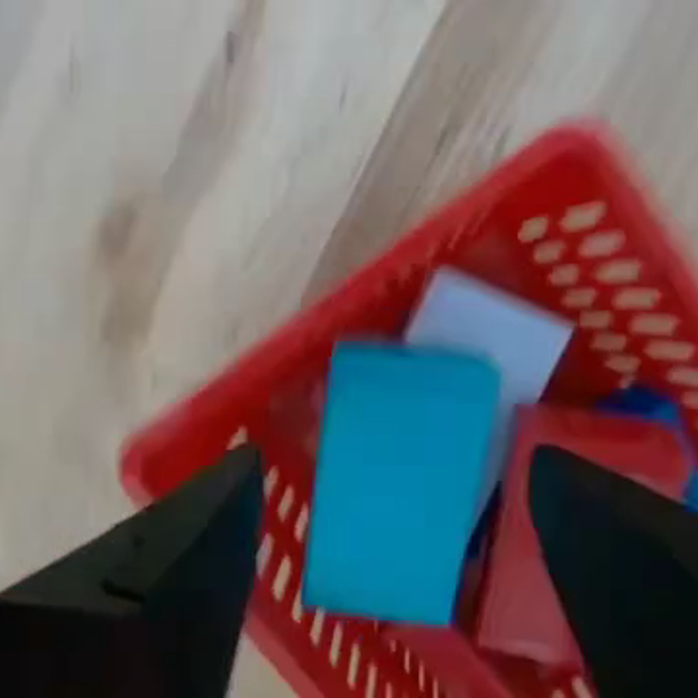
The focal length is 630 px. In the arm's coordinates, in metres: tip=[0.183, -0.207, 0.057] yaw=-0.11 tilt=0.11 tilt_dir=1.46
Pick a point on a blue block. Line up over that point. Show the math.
Blue block: pixel (400, 475)
Going straight down, the gripper lands at: (387, 428)
Gap right in the picture: about 0.002 m
Gap up in the picture: about -0.011 m
Picture right, in the arm's axes = (cos(yaw), sin(yaw)) = (cos(-0.11), sin(-0.11)) = (0.994, -0.110)
Picture up, in the arm's axes = (-sin(yaw), cos(yaw)) = (0.110, 0.994)
Move = gap right * picture right + gap up * picture up = 0.002 * (0.994, -0.110) + (-0.011) * (0.110, 0.994) = (0.001, -0.011) m
New position = tip + move = (0.183, -0.207) + (0.001, -0.011) = (0.184, -0.218) m
Length of the move = sqrt(0.001^2 + (-0.011)^2) = 0.011 m
Lined up before moving (within 0.02 m)? 0.011 < 0.02, so yes
